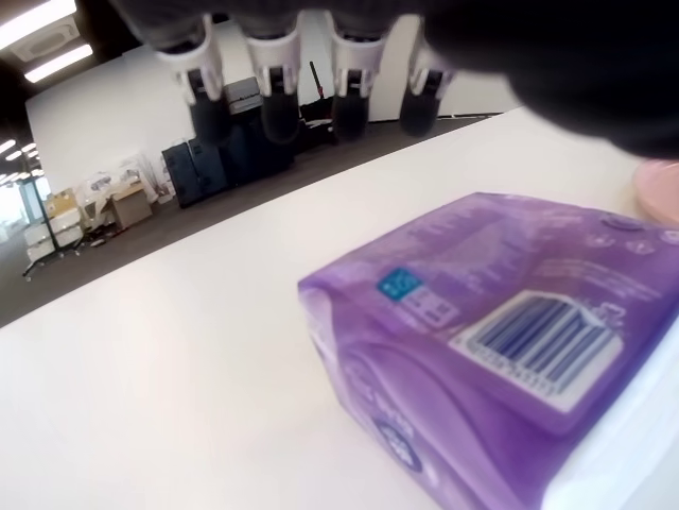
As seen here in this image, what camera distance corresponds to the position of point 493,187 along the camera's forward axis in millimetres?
416

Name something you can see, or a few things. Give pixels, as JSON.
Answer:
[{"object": "tissue pack", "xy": [509, 351]}]
